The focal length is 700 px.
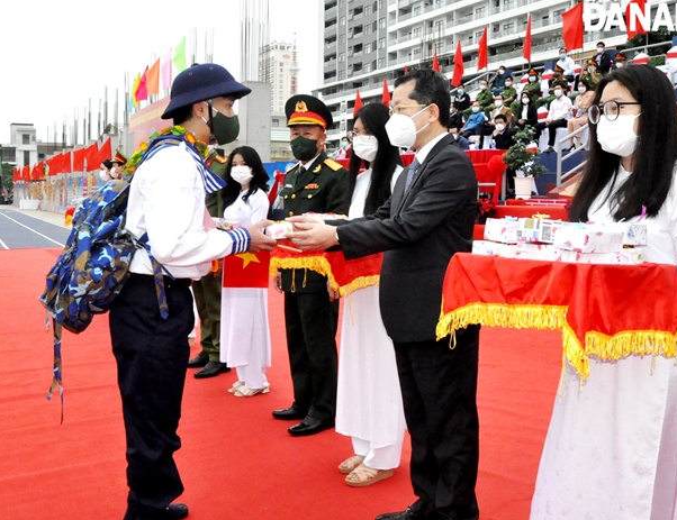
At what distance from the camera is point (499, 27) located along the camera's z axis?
45.8m

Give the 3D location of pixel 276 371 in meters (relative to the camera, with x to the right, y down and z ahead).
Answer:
(-0.43, 0.77, 4.79)

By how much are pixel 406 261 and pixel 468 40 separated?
5021cm

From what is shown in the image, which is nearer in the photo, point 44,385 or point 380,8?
point 44,385

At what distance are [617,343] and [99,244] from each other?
4.92ft

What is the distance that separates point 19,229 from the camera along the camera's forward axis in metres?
20.0

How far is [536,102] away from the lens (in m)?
11.8

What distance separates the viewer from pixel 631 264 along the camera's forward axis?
160 cm

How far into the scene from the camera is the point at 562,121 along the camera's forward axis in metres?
10.8

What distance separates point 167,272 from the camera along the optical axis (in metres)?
2.17

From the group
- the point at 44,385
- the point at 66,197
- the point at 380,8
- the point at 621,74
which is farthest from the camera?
the point at 380,8

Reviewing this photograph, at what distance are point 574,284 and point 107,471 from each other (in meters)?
2.28

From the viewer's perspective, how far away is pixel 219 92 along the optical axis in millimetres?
2326

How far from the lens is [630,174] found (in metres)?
1.86

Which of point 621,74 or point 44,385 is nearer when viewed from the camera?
point 621,74

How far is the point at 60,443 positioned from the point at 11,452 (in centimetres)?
21

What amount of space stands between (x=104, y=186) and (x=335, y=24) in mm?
64792

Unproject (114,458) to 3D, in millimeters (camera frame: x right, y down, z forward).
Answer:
(-1021, 906, 3173)

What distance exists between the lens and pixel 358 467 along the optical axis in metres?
2.90

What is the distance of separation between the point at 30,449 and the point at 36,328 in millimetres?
3374

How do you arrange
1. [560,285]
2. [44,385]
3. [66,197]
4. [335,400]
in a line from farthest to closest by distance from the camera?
1. [66,197]
2. [44,385]
3. [335,400]
4. [560,285]

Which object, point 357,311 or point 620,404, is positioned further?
point 357,311

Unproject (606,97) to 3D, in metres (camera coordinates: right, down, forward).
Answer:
(0.75, -0.46, 1.94)
